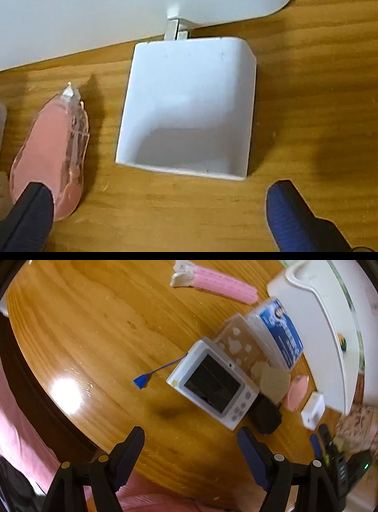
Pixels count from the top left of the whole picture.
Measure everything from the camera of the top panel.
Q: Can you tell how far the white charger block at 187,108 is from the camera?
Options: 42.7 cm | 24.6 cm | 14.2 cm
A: 14.2 cm
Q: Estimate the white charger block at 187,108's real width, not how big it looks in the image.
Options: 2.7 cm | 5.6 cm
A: 5.6 cm
